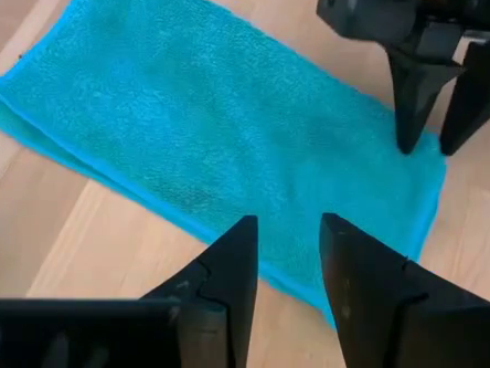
### Report the horizontal and vertical correction that brings the gripper in line with the teal towel at column 155, row 95.
a: right 0.079 metres / up 0.022 metres
b: left 0.079 metres / down 0.022 metres
c: right 0.079 metres / down 0.022 metres
d: left 0.079 metres / up 0.022 metres
d

### How much further along its pointing direction must the tool tip go to reach the level of the teal towel at column 155, row 95?
a: 0.149 metres
b: 0.288 metres
c: 0.555 metres
a

